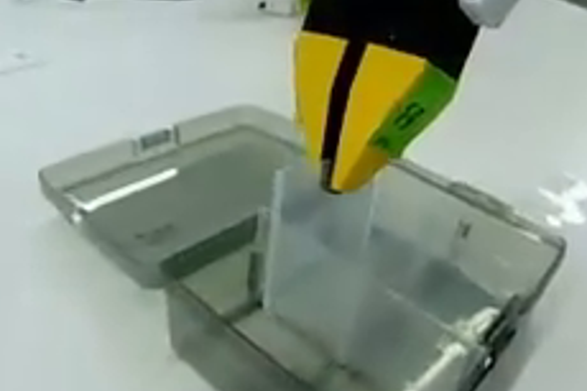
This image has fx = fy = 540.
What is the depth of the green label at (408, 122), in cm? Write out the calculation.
Real size ≈ 2.9 cm
Edge pixels: (385, 151), (446, 75)
Size in pixels = √((446 - 385)² + (151 - 75)²) = 97 px
Distance from the camera = focal length · real size / size in pixels = 540 · 2.9 / 97 = 16.1 cm
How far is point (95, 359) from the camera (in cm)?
20.1
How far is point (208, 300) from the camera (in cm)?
22.4
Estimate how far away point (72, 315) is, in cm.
21.6
